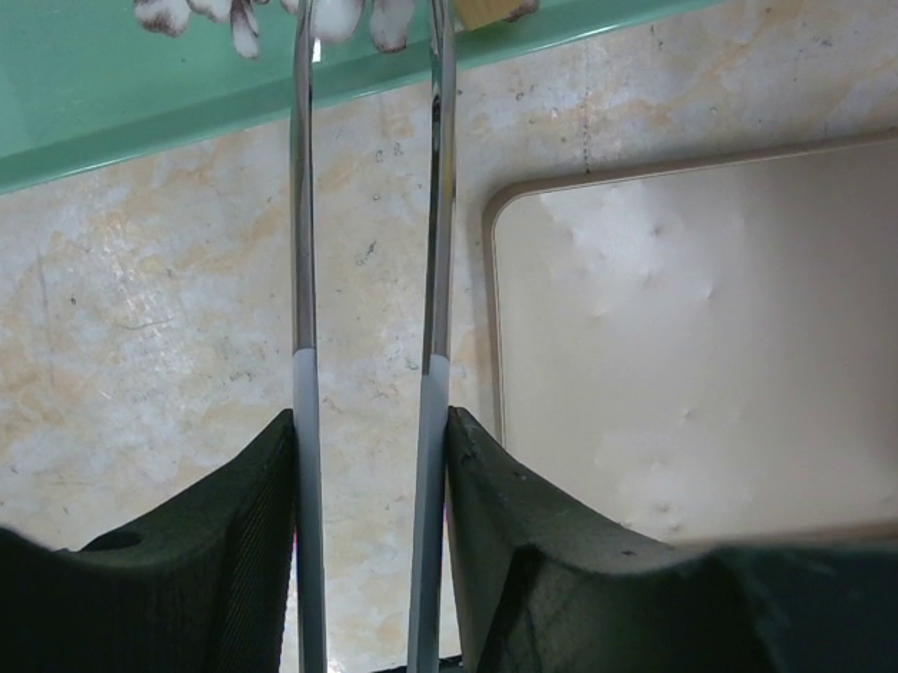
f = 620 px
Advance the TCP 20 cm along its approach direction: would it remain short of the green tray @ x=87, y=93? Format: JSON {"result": false}
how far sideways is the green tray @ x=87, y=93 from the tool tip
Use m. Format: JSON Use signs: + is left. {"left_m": 0.099}
